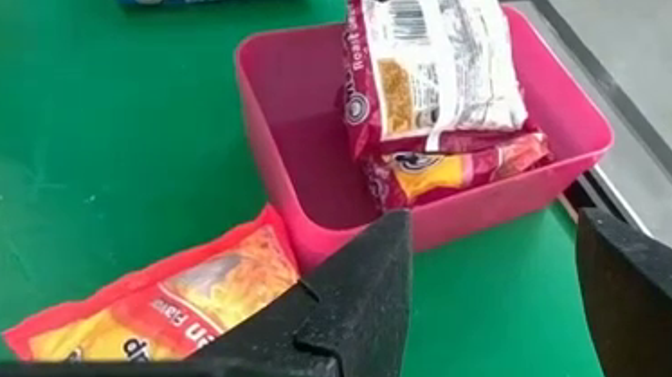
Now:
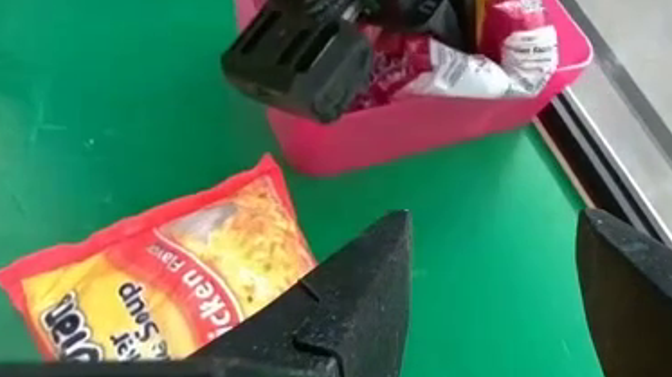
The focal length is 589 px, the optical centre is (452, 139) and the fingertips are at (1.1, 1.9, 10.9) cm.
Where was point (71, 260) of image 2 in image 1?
[77, 317]
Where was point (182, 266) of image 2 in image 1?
[185, 320]
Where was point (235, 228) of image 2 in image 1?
[237, 279]
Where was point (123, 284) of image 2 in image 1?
[128, 339]
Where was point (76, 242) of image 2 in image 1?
[81, 299]
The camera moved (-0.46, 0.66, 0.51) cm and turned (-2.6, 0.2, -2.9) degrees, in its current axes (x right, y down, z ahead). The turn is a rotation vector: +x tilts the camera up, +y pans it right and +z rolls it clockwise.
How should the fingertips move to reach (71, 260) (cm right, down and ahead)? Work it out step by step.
Same point in image 1: (77, 317)
Lens distortion: small, but the parallax is too slight for a reliable depth
Estimated depth ≈ 24.2 cm
Right of the camera ≈ -15.8 cm
Down from the camera ≈ 5.1 cm
Offset = (right, down, depth) - fingertips = (-15.8, 5.1, 24.2) - (1.1, 1.9, 10.9) = (-16.9, 3.2, 13.3) cm
Between the fingers? no
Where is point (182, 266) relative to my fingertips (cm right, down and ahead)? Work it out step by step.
Same point in image 1: (185, 320)
Lens distortion: small, but the parallax is too slight for a reliable depth
Estimated depth ≈ 23.5 cm
Right of the camera = (x - centre x) × depth / focal length = (182 - 452) × 23.5 / 589 = -10.8 cm
Down from the camera = (y - centre y) × depth / focal length = (266 - 139) × 23.5 / 589 = 5.1 cm
Offset = (right, down, depth) - fingertips = (-10.8, 5.1, 23.5) - (1.1, 1.9, 10.9) = (-11.9, 3.2, 12.6) cm
Between the fingers? no
